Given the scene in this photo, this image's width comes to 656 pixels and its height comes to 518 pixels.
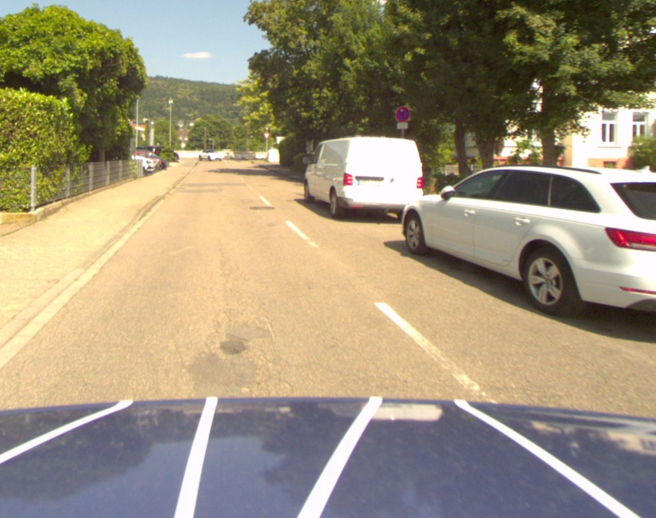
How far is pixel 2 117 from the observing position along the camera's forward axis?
27.8 ft

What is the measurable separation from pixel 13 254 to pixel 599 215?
7.61 m

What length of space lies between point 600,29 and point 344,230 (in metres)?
6.71

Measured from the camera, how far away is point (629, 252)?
15.7ft

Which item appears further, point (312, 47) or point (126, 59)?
point (312, 47)

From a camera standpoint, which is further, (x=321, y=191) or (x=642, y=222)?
(x=321, y=191)

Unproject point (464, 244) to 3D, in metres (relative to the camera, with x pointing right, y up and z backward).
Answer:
(1.56, 0.23, -6.60)

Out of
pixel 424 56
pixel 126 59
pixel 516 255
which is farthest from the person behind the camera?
pixel 126 59

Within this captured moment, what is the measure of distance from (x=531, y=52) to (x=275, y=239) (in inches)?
267

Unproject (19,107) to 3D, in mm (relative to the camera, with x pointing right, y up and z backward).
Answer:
(-6300, 2966, -8473)

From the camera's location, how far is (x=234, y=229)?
38.4 feet

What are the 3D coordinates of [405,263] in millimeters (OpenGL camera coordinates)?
(1103, -30, -8316)

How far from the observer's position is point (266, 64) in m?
29.5

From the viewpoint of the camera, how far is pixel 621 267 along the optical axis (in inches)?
185

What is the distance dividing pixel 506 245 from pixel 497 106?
7623 millimetres

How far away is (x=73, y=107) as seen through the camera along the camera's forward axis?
10465 millimetres

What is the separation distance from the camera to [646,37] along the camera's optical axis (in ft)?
34.7

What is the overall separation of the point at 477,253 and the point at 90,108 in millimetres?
11008

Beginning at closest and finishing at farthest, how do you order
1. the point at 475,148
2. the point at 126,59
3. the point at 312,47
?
1. the point at 475,148
2. the point at 126,59
3. the point at 312,47

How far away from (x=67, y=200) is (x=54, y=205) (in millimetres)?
696

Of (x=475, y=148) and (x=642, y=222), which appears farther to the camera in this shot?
(x=475, y=148)

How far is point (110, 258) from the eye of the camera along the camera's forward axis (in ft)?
24.0

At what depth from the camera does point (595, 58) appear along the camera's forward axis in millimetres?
10894
